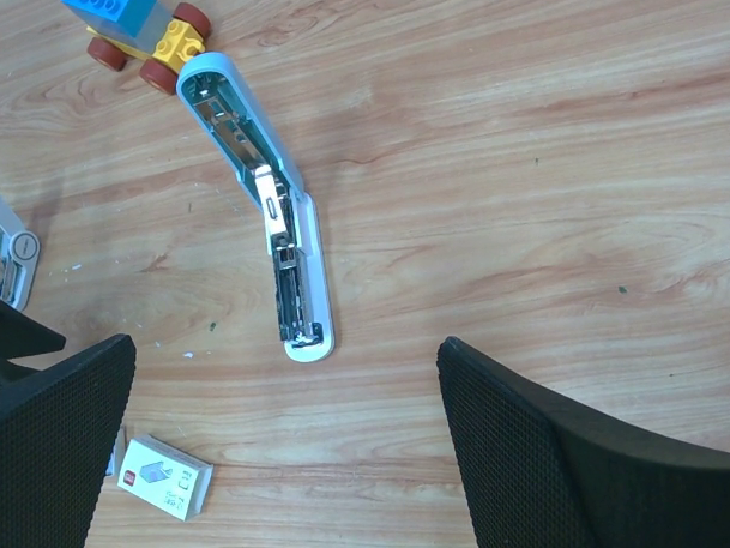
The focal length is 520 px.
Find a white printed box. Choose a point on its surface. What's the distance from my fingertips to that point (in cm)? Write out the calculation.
Where the fingertips would meet: at (283, 346), depth ≈ 14.9 cm
White printed box: at (162, 474), depth ≈ 31.0 cm
Ahead = object depth - fingertip depth = 31.0 - 14.9 = 16.1 cm
Right of the fingertips ≈ -8.0 cm
Down from the fingertips ≈ 9.8 cm
Total distance = √(ahead² + right² + down²) = √(16.1² + (-8.0)² + 9.8²) = 20.5 cm
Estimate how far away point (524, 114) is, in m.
0.292
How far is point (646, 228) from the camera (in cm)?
25.8
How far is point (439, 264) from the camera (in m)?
0.293
